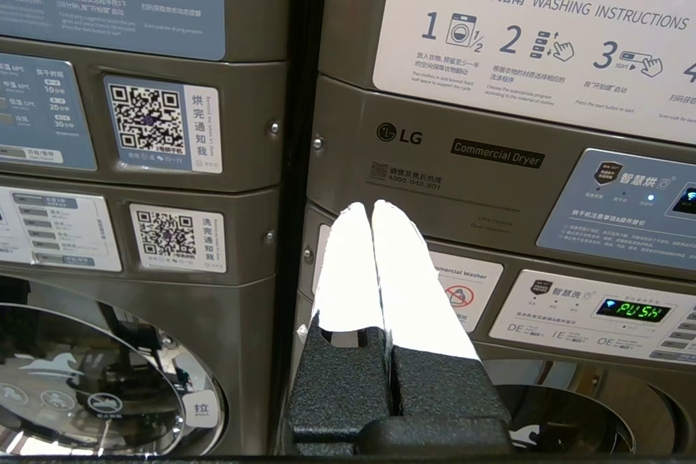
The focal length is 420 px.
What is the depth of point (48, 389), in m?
0.665
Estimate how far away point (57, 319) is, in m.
0.569
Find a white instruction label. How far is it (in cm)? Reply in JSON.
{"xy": [180, 234], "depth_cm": 46.3}
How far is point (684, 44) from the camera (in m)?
0.288
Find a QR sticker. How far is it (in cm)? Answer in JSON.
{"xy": [145, 107], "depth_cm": 37.5}
